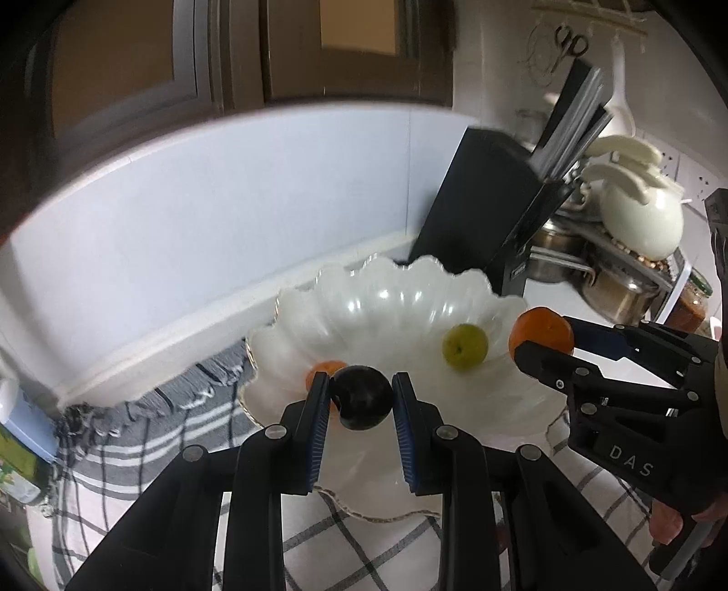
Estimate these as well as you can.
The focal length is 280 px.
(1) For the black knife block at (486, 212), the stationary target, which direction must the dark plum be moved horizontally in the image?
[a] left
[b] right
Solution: b
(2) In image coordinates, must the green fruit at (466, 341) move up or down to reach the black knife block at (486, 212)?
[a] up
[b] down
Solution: a
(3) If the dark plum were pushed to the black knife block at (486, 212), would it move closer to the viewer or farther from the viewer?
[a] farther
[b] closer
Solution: a
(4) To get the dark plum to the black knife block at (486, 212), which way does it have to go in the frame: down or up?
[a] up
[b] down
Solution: a
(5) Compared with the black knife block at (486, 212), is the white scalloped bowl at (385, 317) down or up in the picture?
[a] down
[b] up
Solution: a
